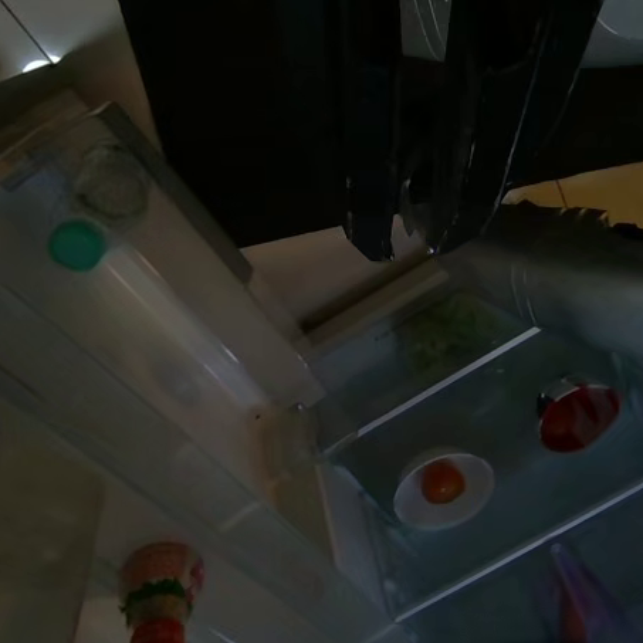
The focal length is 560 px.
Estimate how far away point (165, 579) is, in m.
0.251
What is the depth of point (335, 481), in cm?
67.8
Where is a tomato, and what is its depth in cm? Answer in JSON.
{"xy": [442, 483], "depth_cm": 77.4}
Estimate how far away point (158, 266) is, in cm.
57.1
